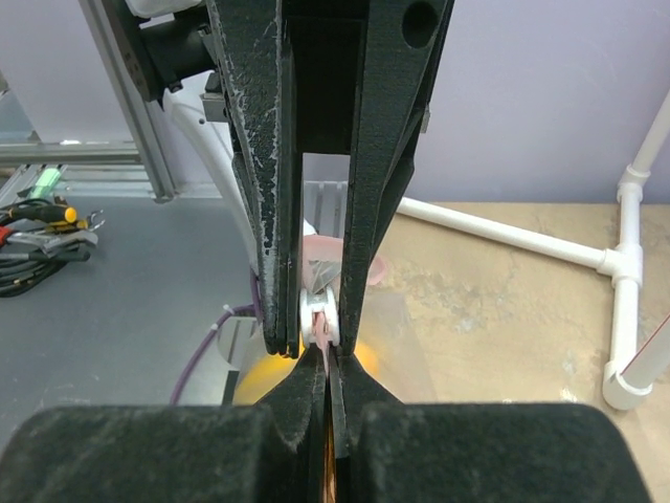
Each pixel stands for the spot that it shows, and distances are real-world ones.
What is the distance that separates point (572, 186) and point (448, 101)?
0.259 meters

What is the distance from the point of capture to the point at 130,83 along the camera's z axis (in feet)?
2.005

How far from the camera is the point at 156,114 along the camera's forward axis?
0.663 m

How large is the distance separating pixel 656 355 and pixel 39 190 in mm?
869

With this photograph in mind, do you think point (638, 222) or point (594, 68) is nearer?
point (594, 68)

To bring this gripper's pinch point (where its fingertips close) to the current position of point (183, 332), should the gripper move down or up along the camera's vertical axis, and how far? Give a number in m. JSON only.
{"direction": "down", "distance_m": 0.072}

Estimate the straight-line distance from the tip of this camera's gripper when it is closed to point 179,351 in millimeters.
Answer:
444

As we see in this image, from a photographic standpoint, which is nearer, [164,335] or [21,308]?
[164,335]

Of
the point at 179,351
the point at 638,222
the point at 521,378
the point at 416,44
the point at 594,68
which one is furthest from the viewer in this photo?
the point at 638,222

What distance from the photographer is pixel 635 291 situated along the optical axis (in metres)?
0.550

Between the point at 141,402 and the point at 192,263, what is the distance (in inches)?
8.16

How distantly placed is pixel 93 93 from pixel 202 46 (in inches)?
19.57

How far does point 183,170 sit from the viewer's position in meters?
0.737

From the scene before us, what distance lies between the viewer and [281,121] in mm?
109

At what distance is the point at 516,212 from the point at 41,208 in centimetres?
71.1

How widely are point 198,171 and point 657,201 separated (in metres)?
0.744

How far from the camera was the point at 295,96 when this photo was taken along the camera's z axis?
0.111 metres

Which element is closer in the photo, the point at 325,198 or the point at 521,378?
the point at 521,378

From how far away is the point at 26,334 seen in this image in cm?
56.7

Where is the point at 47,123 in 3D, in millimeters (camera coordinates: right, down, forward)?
(-572, -255, 900)

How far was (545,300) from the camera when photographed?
58.0cm

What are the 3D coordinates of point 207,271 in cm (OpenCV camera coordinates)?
(-17.6, 2.8, 62.8)

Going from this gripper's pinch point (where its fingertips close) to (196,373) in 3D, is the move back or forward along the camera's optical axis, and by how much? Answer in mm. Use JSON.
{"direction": "forward", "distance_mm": 371}

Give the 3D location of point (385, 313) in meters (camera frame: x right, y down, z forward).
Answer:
(0.064, 0.079, 0.574)

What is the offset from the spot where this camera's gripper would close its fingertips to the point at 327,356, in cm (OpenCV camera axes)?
(0.0, -0.2, -3.4)

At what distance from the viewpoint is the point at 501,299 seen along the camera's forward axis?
1.917 feet

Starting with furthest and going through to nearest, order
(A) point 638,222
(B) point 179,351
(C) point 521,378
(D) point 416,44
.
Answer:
(A) point 638,222, (B) point 179,351, (C) point 521,378, (D) point 416,44
